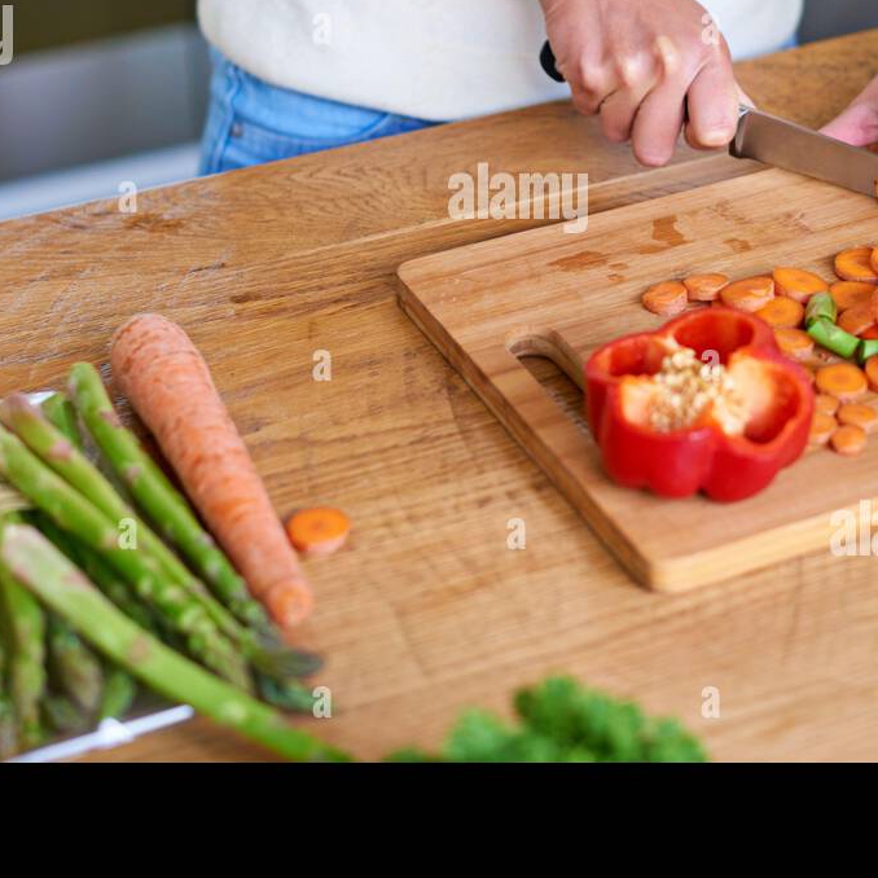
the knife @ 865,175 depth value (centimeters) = 122
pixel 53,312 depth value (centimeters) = 118
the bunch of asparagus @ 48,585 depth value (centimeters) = 94
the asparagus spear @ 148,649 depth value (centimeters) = 92
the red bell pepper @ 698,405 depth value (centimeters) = 100
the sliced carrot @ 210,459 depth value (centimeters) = 102
